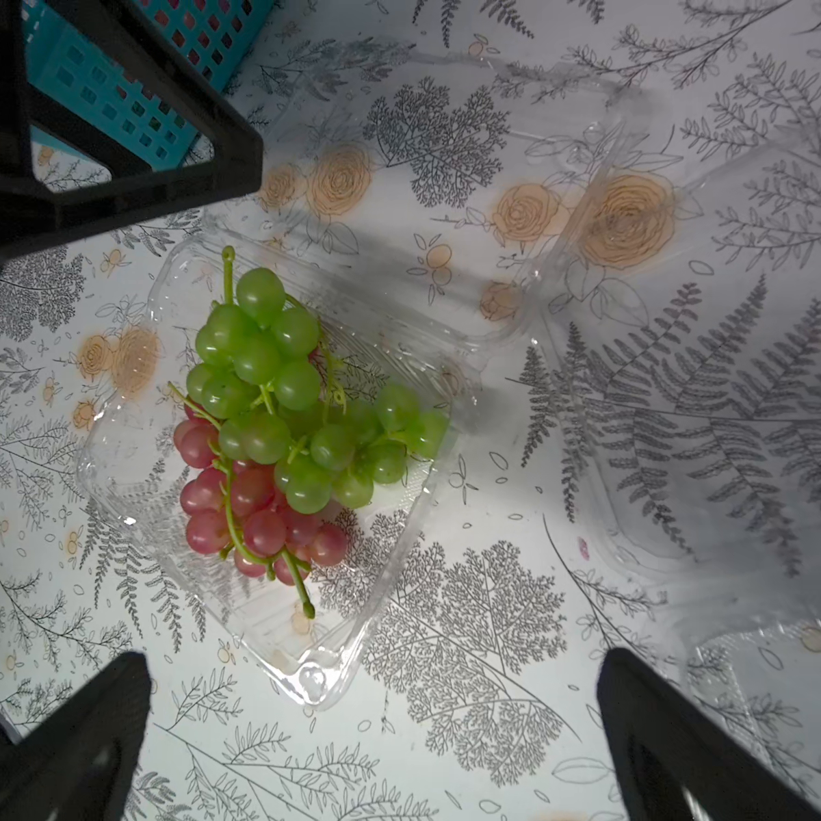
1. What's the along-axis gap between the gripper tips and the green grapes?
10.0 centimetres
2. sideways move needed to align with the green grapes?
left 3.3 centimetres
